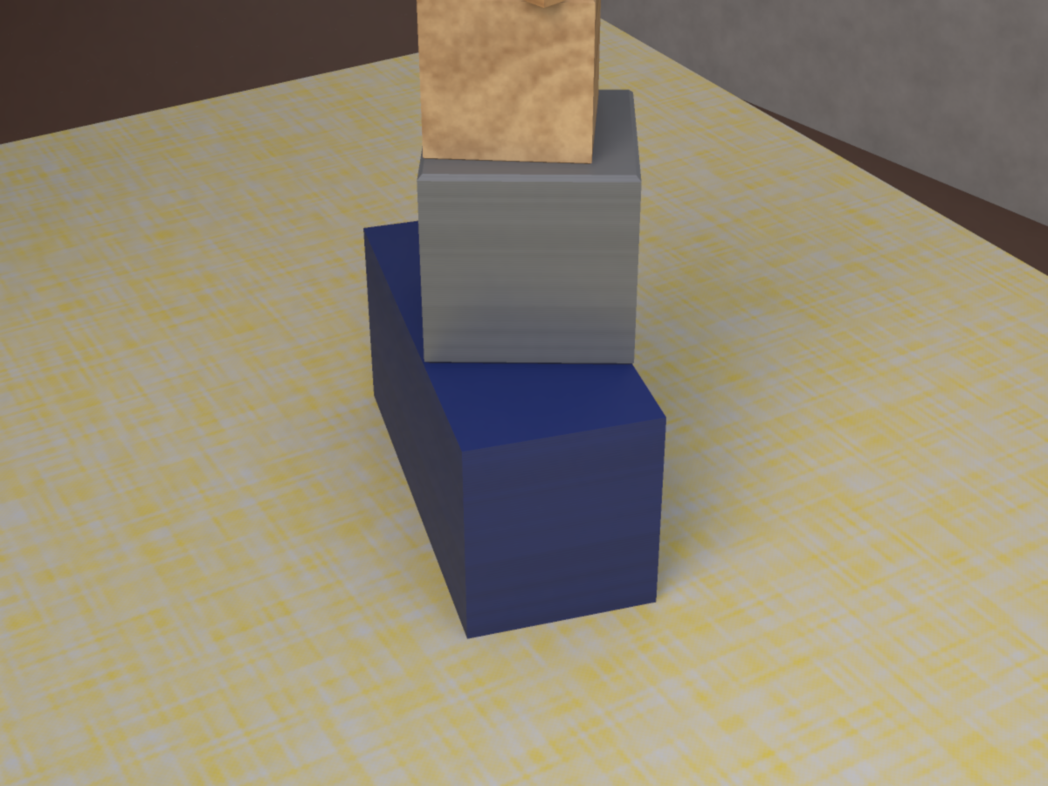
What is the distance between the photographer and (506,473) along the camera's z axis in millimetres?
358

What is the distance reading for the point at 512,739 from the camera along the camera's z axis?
1.161 ft

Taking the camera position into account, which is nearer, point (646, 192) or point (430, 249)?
point (430, 249)

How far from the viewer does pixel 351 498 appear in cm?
42.5

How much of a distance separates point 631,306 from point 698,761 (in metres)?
0.10

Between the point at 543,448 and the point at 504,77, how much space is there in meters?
0.08

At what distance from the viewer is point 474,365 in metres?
0.38

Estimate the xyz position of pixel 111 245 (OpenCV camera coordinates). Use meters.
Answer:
(-0.135, -0.048, 0.539)

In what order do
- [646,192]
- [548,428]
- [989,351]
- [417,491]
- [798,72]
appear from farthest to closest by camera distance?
[798,72]
[646,192]
[989,351]
[417,491]
[548,428]

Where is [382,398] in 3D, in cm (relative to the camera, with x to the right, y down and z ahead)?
(-3.8, 0.2, 44.9)

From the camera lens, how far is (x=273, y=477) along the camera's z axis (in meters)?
0.43

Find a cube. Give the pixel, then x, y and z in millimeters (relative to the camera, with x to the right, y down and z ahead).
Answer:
(534, 252), at (2, -31, 362)

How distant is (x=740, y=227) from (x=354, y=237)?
128 millimetres

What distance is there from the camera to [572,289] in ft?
1.21

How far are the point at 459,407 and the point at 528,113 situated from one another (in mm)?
66

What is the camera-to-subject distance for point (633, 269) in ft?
1.20

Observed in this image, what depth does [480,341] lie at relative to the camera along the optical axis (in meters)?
0.38

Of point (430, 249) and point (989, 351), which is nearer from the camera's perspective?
point (430, 249)
